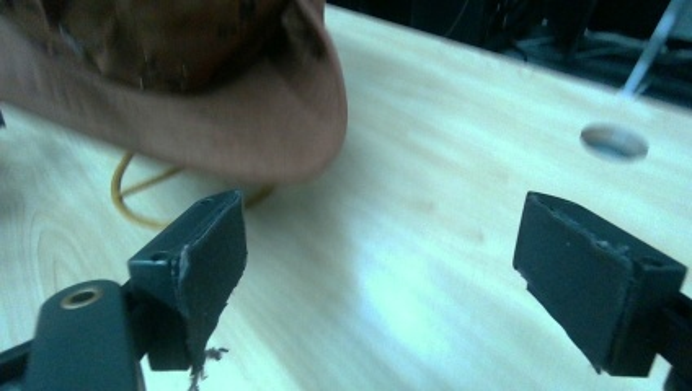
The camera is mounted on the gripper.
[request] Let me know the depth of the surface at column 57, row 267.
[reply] Roughly 25 cm.
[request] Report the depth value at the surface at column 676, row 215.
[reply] Roughly 25 cm.
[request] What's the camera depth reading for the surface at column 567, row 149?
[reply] Roughly 30 cm.
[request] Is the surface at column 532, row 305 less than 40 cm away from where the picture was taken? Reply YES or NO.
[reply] YES.
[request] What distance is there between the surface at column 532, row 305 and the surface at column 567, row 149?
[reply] Roughly 16 cm.
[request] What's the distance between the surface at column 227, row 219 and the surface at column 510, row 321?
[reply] Roughly 18 cm.
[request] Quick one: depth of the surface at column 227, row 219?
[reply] Roughly 8 cm.
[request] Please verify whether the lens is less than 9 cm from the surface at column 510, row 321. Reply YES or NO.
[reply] NO.
